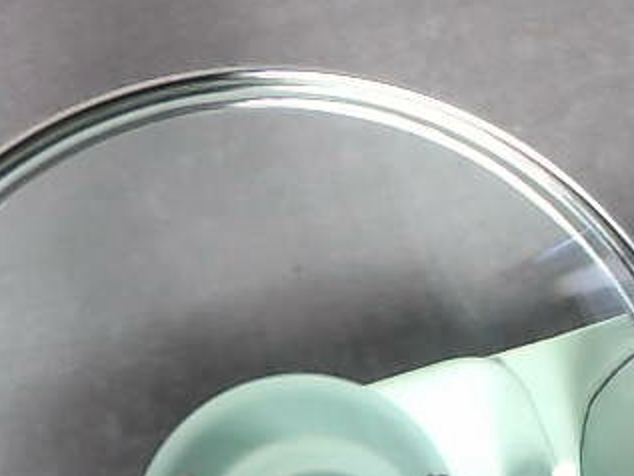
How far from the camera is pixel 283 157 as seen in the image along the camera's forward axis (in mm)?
464

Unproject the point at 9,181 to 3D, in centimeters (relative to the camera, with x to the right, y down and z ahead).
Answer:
(-5.3, -1.0, 15.7)

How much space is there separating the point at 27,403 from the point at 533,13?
14.62 inches

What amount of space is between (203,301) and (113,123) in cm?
30.6

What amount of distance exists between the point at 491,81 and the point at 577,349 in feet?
0.620

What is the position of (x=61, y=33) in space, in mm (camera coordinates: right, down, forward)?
(-147, -118, 532)

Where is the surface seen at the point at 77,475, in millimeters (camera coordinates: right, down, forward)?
(-115, 114, 430)

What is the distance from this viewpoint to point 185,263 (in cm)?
46.2

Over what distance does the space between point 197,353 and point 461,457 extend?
5.91 inches

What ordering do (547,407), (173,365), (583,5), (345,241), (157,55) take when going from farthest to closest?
1. (583,5)
2. (157,55)
3. (345,241)
4. (173,365)
5. (547,407)

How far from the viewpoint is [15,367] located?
17.15 inches

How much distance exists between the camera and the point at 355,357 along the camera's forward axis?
1.529 feet

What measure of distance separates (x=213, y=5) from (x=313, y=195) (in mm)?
146

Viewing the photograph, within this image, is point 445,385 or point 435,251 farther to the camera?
point 435,251

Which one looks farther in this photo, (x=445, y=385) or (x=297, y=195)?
(x=297, y=195)

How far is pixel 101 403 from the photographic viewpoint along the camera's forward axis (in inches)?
17.38

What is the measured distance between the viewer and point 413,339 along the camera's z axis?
18.62 inches

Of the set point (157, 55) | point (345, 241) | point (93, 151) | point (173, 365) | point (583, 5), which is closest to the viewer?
point (93, 151)

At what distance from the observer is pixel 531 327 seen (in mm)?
483

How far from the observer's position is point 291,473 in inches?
4.25

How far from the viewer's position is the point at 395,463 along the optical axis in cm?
11.4

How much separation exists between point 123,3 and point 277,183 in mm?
162

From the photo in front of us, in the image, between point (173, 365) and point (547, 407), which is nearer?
point (547, 407)
